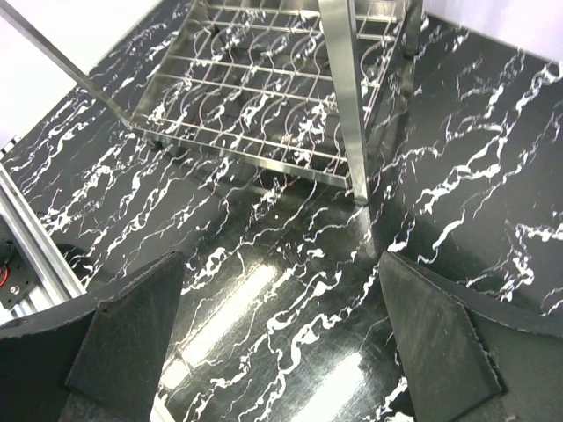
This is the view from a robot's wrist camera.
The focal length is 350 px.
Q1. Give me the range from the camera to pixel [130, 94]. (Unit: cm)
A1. approximately 67.3cm

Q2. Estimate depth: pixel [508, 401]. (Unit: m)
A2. approximately 0.067m

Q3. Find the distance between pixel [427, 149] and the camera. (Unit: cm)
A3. approximately 47.6cm

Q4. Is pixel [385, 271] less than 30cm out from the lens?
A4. yes

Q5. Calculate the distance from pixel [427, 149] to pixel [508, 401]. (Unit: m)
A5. approximately 0.456m

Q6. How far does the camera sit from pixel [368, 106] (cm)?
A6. approximately 51.6cm

